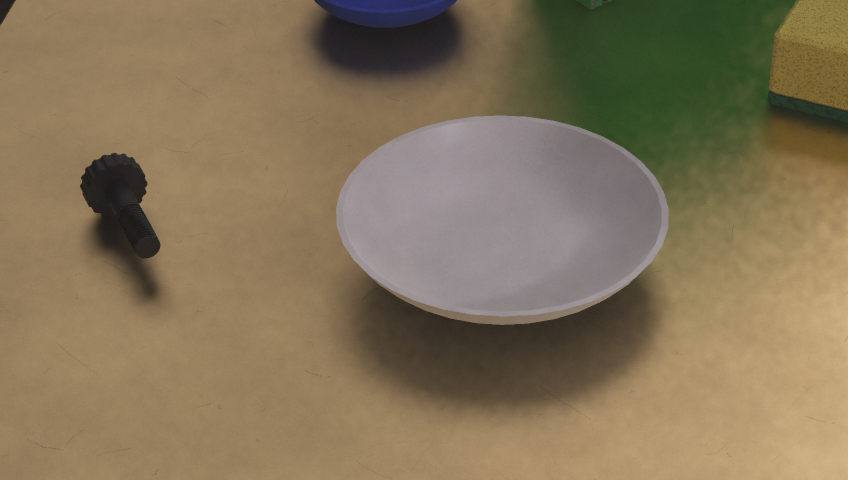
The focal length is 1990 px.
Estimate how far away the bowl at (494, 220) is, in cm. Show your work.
True span ≈ 14.1 cm
Edge pixels: (337, 220), (667, 220)
Span in the image = 667 − 337 = 330 px
Distance from the camera = focal length × true span / span in the image = 1990 × 14.1 / 330 = 85.0 cm
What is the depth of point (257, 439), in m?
0.788
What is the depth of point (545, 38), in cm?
101.9
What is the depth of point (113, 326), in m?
0.844
